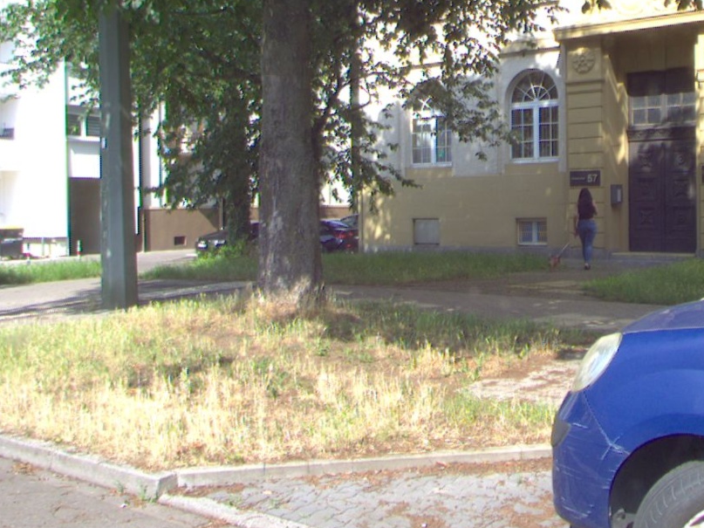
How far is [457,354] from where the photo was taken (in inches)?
306

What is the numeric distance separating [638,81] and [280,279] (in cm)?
1350

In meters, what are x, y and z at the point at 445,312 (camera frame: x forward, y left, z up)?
(9.98, -1.11, -0.54)

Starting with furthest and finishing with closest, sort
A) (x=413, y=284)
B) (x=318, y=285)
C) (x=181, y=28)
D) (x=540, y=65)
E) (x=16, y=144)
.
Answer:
(x=16, y=144) → (x=540, y=65) → (x=181, y=28) → (x=413, y=284) → (x=318, y=285)

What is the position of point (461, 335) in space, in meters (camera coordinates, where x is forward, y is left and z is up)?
(8.63, -1.12, -0.70)

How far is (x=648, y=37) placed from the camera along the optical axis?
64.1 feet

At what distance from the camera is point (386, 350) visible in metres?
8.19

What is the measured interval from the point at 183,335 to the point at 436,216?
1508 cm

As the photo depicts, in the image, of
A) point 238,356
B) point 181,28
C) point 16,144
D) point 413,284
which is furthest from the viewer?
point 16,144

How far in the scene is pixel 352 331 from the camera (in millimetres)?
9004

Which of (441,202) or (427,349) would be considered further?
(441,202)

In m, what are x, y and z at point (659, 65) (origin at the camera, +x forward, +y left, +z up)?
(19.46, -7.32, 4.51)

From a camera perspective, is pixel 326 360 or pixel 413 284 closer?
pixel 326 360

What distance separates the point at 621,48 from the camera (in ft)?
65.7

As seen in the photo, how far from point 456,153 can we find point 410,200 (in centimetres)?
199

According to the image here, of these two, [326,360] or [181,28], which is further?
[181,28]

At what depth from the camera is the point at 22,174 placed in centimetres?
3527

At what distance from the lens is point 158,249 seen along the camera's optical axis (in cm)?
3830

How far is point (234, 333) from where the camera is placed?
918cm

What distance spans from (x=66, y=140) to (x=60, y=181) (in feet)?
5.15

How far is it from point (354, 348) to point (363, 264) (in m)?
9.36

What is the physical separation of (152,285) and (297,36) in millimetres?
7042

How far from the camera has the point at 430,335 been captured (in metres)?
8.71
